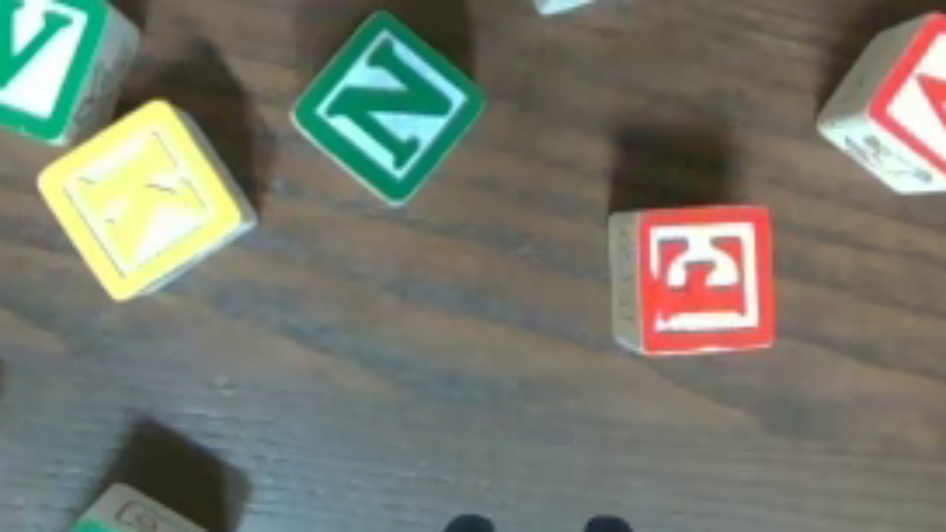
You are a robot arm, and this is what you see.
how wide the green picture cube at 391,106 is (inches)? About 1.2 inches, judging by the image.
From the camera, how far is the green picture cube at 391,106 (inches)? The depth is 9.1 inches.
